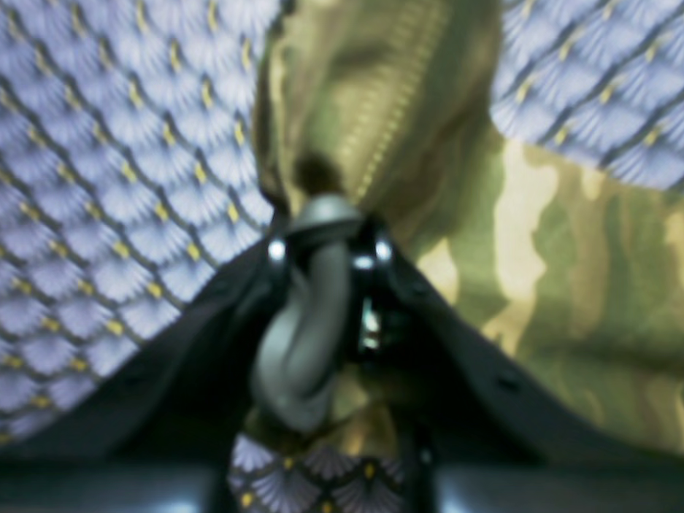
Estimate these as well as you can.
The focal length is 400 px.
Q: Is the spot at pixel (474,222) or is the spot at pixel (163,283) the farther one from the camera?
A: The spot at pixel (163,283) is further away.
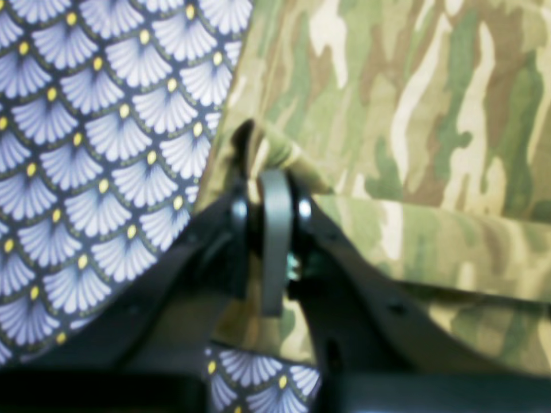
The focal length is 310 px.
Q: Is the spot at pixel (66,108) or is the spot at pixel (169,283) the farther one from the camera?
A: The spot at pixel (66,108) is further away.
